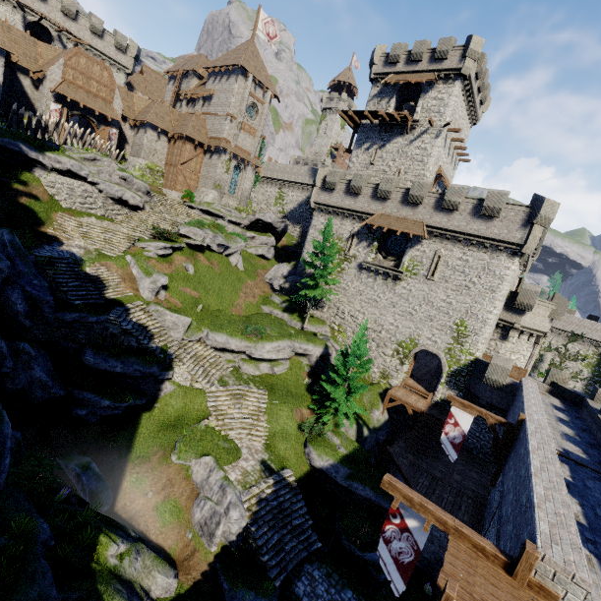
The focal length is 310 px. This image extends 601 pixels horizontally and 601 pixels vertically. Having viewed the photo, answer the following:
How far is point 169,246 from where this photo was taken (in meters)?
26.9

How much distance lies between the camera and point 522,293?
86.7 ft

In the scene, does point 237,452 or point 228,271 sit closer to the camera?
point 237,452

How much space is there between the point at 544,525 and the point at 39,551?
46.9 feet

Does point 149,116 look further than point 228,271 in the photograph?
Yes

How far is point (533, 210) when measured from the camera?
74.6ft

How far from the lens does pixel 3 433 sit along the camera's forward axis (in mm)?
11393

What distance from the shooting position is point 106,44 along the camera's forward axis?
42.5m

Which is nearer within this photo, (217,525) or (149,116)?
(217,525)

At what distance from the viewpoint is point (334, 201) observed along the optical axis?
3231 centimetres

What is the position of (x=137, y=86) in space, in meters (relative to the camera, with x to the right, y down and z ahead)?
(-27.09, -35.64, 52.72)

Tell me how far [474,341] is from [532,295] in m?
6.56

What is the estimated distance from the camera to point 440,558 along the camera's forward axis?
55.5 feet

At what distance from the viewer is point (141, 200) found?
99.0ft

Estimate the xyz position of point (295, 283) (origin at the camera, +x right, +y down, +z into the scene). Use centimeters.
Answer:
(-52, -186, 3470)

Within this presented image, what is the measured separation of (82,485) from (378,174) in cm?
3646

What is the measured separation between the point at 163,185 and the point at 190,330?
2394cm

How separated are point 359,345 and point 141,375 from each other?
14.2 metres

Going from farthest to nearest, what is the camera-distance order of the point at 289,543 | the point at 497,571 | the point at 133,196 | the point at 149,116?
the point at 149,116
the point at 133,196
the point at 289,543
the point at 497,571

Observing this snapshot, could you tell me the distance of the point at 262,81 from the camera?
3870cm

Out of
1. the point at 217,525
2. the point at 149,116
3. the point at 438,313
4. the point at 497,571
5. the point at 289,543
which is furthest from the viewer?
the point at 149,116

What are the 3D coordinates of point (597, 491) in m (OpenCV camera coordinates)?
(11.50, 7.38, 12.01)

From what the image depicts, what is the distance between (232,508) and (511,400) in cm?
2036
